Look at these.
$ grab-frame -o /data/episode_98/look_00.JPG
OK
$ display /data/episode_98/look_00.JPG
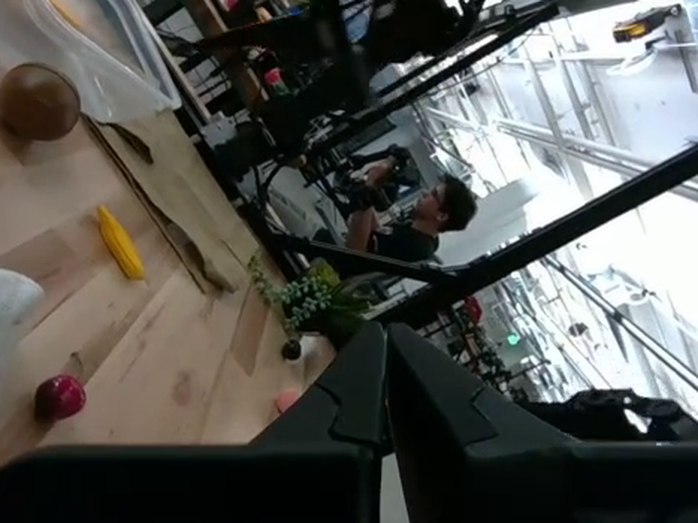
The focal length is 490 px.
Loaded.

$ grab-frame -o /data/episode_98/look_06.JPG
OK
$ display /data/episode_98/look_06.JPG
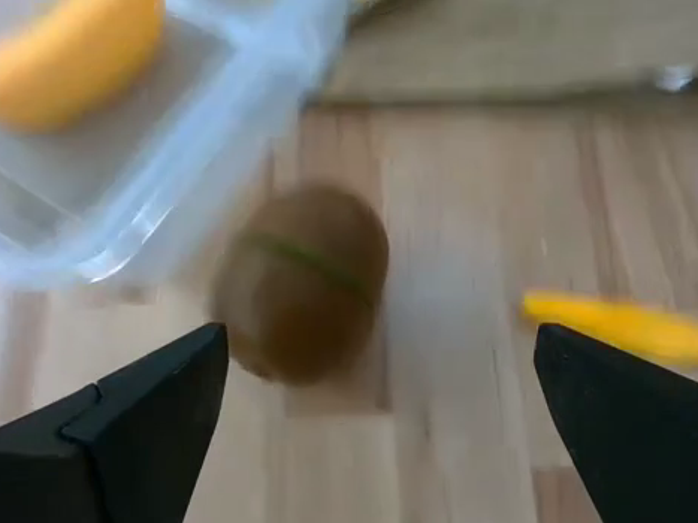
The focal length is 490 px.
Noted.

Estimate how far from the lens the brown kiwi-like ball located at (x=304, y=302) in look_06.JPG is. 0.140 m.
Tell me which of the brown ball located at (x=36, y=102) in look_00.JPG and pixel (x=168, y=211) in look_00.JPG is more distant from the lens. Pixel (x=168, y=211) in look_00.JPG.
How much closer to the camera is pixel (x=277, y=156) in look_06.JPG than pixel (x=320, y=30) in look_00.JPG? 0.106 m.
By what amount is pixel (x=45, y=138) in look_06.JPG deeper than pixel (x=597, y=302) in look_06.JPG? 0.051 m.
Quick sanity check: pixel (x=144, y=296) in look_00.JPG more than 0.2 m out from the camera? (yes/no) Yes.
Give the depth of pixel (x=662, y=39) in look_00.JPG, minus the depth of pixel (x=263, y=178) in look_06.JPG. 2.830 m.
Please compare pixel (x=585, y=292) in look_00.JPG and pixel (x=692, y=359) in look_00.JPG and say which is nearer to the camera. Pixel (x=692, y=359) in look_00.JPG.
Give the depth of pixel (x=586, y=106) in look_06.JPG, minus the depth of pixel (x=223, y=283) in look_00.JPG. -0.322 m.
